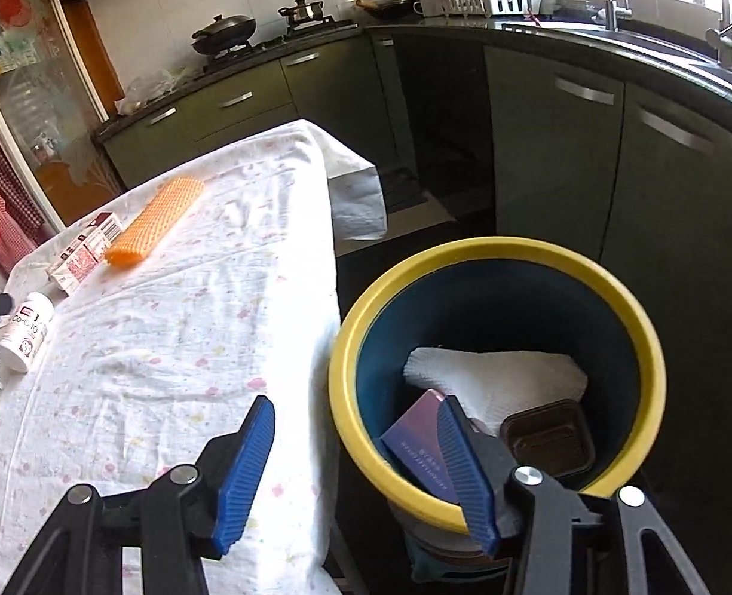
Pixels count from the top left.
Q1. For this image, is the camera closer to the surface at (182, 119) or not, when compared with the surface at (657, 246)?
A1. no

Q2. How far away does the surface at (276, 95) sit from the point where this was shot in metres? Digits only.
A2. 1.37

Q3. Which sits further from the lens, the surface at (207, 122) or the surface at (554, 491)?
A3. surface at (207, 122)

